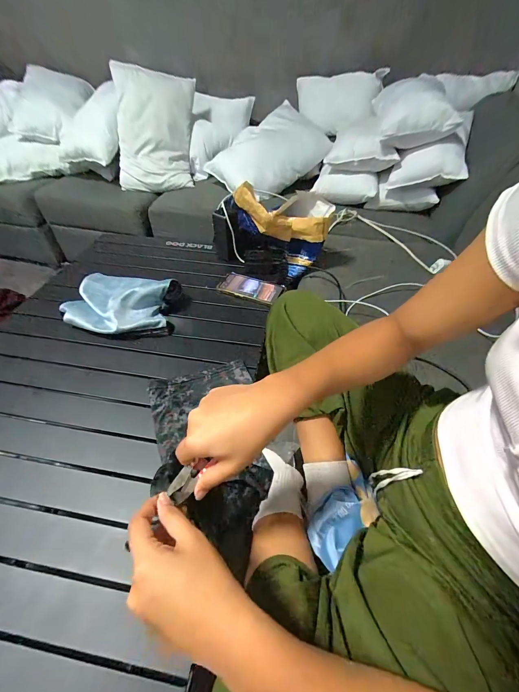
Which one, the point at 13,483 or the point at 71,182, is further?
the point at 71,182

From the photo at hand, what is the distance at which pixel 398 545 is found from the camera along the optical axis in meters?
0.337

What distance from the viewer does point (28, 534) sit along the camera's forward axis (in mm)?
361

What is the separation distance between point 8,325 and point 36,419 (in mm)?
290

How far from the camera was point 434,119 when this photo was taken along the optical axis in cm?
92.1

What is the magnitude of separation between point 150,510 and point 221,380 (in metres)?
0.288

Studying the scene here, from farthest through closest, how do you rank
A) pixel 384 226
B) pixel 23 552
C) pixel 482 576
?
pixel 384 226
pixel 23 552
pixel 482 576

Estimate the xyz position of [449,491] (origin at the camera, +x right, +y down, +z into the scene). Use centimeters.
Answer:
(21.2, 16.1, 31.1)

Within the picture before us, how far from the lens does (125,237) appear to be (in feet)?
4.330

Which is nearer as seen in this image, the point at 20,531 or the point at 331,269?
the point at 20,531

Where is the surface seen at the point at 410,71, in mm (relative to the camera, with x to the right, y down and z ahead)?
(703, -1276, 1298)

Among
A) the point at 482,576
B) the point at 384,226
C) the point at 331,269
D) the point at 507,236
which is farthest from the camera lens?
the point at 384,226

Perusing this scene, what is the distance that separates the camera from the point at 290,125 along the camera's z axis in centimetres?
117.4

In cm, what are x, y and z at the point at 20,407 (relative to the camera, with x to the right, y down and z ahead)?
(-41.4, 10.7, 48.3)

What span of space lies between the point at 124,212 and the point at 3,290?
0.657m

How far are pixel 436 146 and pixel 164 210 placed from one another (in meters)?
1.028

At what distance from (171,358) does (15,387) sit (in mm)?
278

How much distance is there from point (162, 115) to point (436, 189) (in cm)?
110.7

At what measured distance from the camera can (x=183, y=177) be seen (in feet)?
4.226

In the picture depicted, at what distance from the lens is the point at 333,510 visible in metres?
0.391

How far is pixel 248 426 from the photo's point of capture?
9.67 inches

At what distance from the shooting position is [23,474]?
0.414 metres

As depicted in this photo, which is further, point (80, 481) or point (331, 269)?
point (331, 269)
